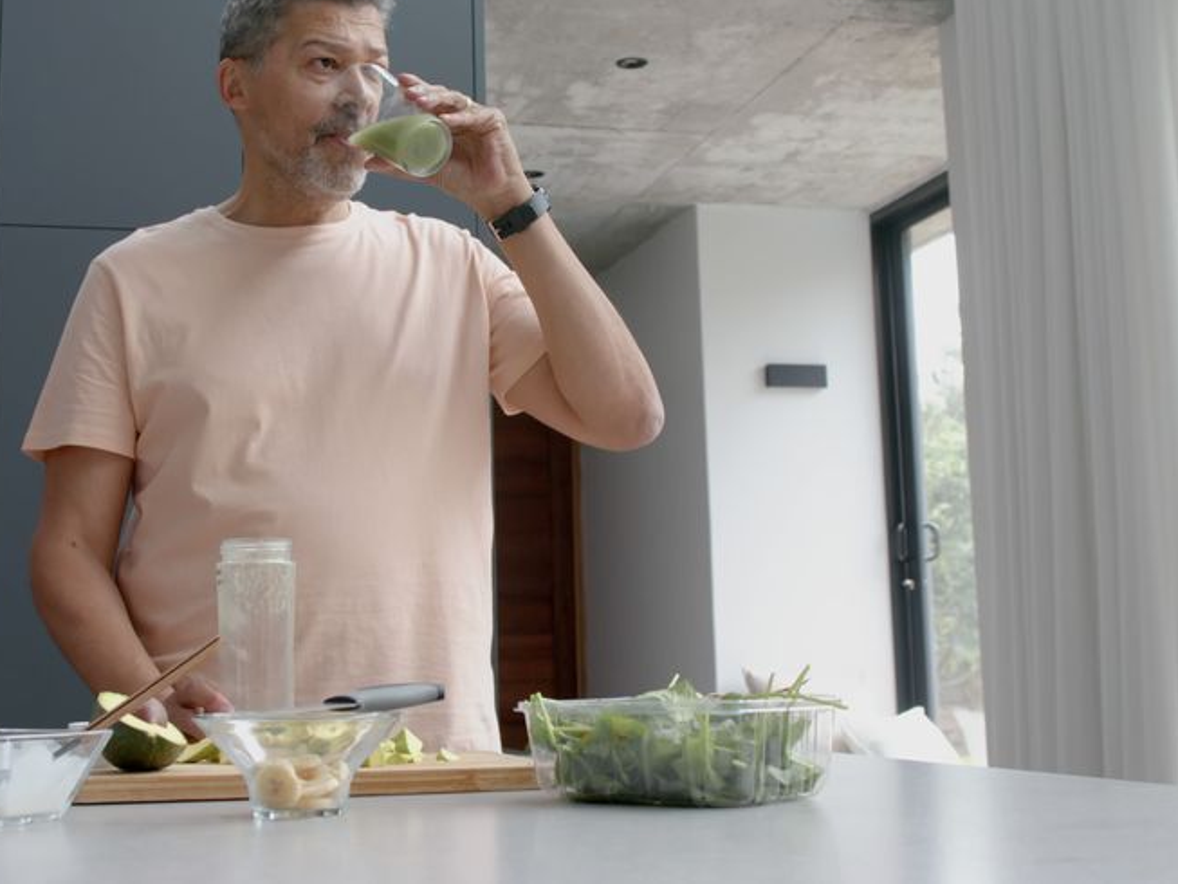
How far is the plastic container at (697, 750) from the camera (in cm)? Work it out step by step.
Endpoints: (529, 742), (832, 754)
Physical size ~ 17.8 cm
Size in the image = sqrt((832 - 529)**2 + (754 - 742)**2) = 303 px
Focal length ~ 1710 px
Distance from the camera = focal length * physical size / size in the image = 1710 * 17.8 / 303 = 100.5 cm
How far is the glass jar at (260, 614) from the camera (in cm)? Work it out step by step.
Endpoints: (256, 539), (255, 712)
Physical size ~ 13.6 cm
Size in the image = sqrt((256 - 255)**2 + (712 - 539)**2) = 173 px
Distance from the camera = focal length * physical size / size in the image = 1710 * 13.6 / 173 = 134.4 cm
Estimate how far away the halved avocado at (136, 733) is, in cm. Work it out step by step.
Endpoints: (96, 700), (185, 752)
Physical size ~ 7.3 cm
Size in the image = sqrt((185 - 96)**2 + (752 - 700)**2) = 103 px
Distance from the camera = focal length * physical size / size in the image = 1710 * 7.3 / 103 = 121.2 cm
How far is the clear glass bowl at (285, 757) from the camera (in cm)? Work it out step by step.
Endpoints: (200, 727), (398, 717)
Physical size ~ 11.5 cm
Size in the image = sqrt((398 - 200)**2 + (727 - 717)**2) = 198 px
Distance from the camera = focal length * physical size / size in the image = 1710 * 11.5 / 198 = 99.3 cm
